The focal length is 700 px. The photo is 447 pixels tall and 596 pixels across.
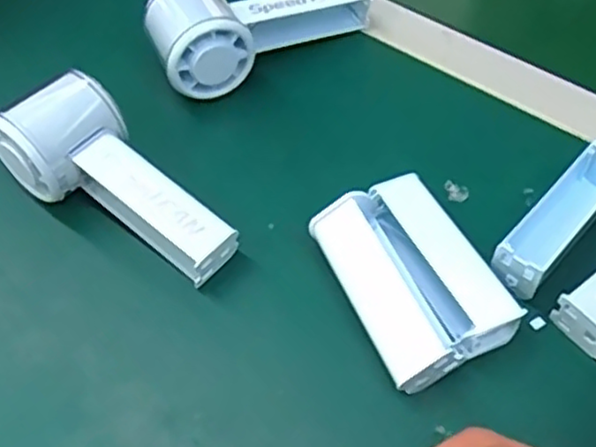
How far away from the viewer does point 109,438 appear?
333 millimetres

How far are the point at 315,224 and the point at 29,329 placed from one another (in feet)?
0.534

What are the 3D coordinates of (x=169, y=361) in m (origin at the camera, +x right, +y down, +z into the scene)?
(-0.065, 0.070, 0.354)

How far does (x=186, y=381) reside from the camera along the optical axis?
1.141 feet

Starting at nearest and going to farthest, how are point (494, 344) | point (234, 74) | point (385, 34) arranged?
point (494, 344), point (234, 74), point (385, 34)

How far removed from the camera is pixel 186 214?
0.374 m

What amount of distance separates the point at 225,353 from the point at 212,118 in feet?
0.640

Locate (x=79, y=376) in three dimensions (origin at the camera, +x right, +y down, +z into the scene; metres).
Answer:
(-0.111, 0.078, 0.356)

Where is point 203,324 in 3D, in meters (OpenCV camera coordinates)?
(-0.050, 0.053, 0.368)

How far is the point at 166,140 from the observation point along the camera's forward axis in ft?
1.618

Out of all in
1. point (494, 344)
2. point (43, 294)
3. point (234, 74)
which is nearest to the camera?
point (494, 344)

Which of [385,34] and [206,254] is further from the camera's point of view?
[385,34]

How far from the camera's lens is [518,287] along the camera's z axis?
365 millimetres

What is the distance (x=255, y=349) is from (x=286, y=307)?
0.028 m

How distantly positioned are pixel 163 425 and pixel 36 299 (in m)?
0.108

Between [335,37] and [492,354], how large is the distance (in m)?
0.249

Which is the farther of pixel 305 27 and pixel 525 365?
pixel 305 27

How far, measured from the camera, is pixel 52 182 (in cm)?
38.9

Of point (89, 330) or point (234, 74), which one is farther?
point (234, 74)

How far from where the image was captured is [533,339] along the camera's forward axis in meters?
0.358

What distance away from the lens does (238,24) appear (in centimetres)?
43.3

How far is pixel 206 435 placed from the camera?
331 mm
